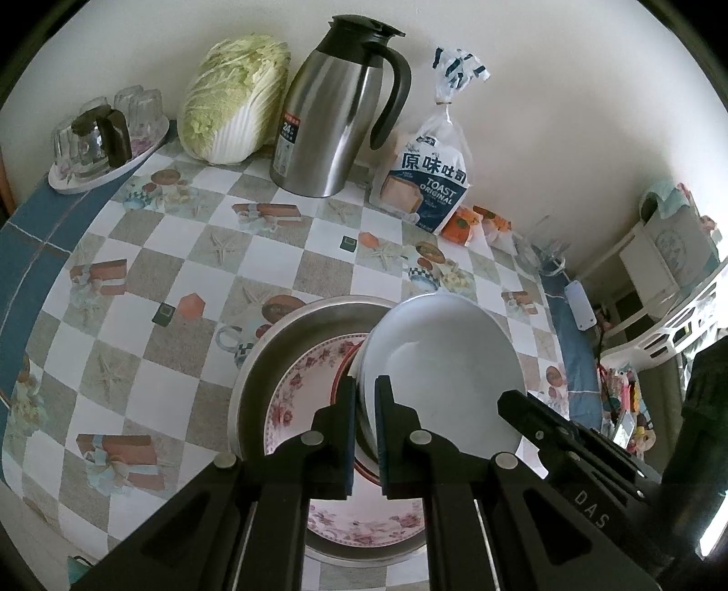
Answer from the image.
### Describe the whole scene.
A robot gripper reaches over a table with a checked, patterned tablecloth, where dishes are stacked in a metal basin. Behind them are a leafy cabbage, a steel jug, a bag of toast and a tray of glasses. A white plastic chair stands off to the right.

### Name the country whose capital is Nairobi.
Kenya

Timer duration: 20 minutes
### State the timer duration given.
The timer duration is 20 minutes.

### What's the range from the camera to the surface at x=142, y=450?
The range from the camera to the surface at x=142, y=450 is 168 mm.

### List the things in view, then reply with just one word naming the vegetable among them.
Cabbage

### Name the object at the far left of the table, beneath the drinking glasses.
It is a white tray holding the glasses.

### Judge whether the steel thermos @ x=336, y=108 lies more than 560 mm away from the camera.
No.

